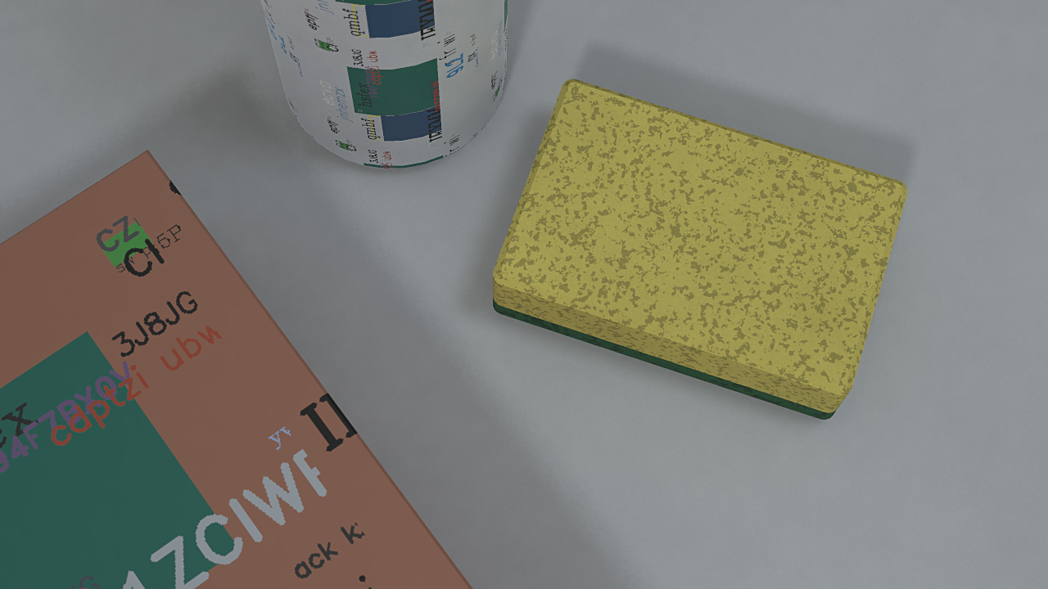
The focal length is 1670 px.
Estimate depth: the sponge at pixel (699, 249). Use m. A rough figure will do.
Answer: 0.45
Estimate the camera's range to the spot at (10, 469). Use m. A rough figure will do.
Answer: 0.40
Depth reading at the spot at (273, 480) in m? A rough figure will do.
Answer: 0.40
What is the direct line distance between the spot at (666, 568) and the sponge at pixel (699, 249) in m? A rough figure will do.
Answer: 0.09
